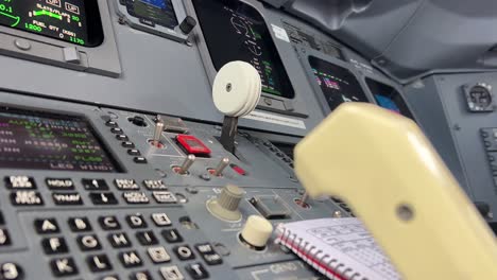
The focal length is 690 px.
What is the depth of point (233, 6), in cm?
63.1
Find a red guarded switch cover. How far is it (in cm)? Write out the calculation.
Position in the image: (192, 144)
Endpoints: (176, 136), (209, 154)
Apparent size = sqrt((209 - 176)**2 + (154 - 136)**2) = 38 px
Real size ~ 2.3 cm
Depth = focal length * real size / apparent size = 690 * 2.3 / 38 = 41.8 cm
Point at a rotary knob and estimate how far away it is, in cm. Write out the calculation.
Position in the image: (226, 204)
Endpoints: (217, 217), (238, 187)
Apparent size = sqrt((238 - 217)**2 + (217 - 187)**2) = 37 px
Real size ~ 2.0 cm
Depth = focal length * real size / apparent size = 690 * 2.0 / 37 = 37.3 cm
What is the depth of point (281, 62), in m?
0.631
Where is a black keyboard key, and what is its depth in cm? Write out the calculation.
Position in the image: (27, 198)
Endpoints: (11, 197), (43, 198)
Apparent size = sqrt((43 - 11)**2 + (198 - 197)**2) = 32 px
Real size ~ 1.4 cm
Depth = focal length * real size / apparent size = 690 * 1.4 / 32 = 30.2 cm
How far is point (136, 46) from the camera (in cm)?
47.7
